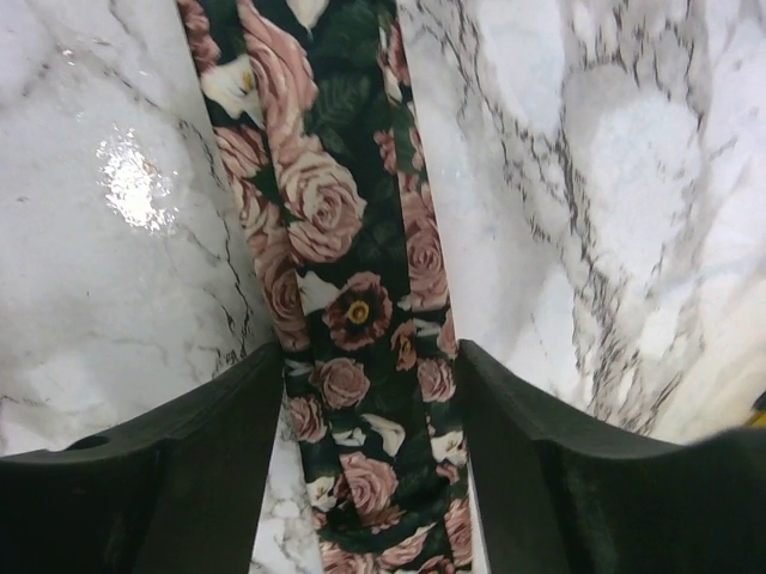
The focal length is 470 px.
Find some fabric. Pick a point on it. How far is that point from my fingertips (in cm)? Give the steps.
Where the fingertips would meet: pixel (367, 351), depth ~ 14.9 cm
Fabric: pixel (304, 78), depth ~ 11.0 cm
Forward = object depth - fingertip depth = 11.0 - 14.9 = -3.9 cm
Right of the fingertips ~ -1.3 cm
Down from the fingertips ~ -6.9 cm
Straight-line distance = sqrt(forward**2 + right**2 + down**2) = sqrt((-3.9)**2 + (-1.3)**2 + (-6.9)**2) = 8.0 cm
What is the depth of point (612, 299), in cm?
17.7
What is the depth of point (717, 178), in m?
0.17
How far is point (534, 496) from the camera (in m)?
0.07
